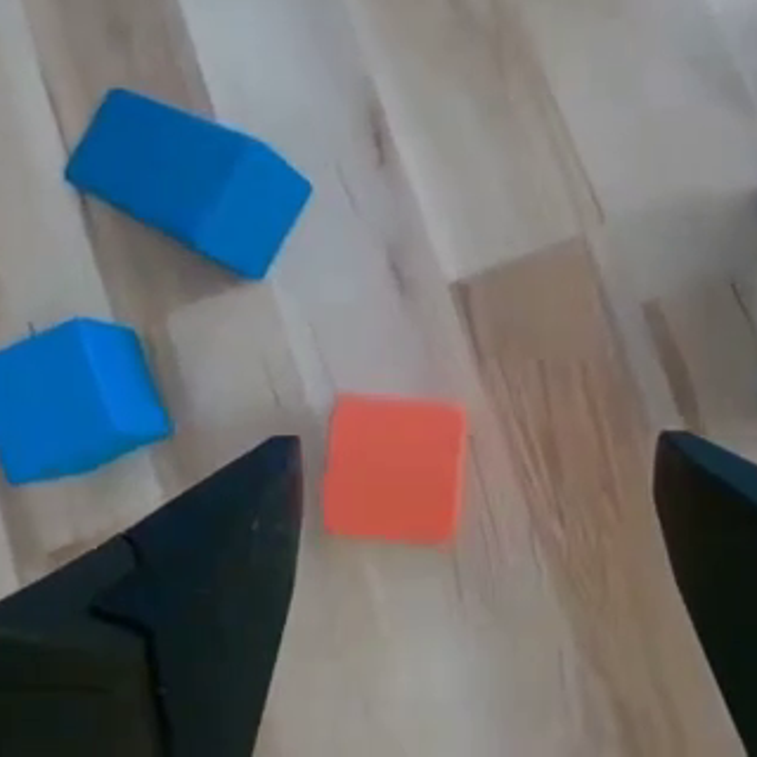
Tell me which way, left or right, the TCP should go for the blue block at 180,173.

Left.

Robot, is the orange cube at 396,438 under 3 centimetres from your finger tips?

No.

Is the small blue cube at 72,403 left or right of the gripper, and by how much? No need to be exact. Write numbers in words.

Left by nine centimetres.

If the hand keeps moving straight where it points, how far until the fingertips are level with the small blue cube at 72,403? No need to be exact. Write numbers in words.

Six centimetres.

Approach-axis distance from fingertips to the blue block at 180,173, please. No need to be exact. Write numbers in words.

Ten centimetres.

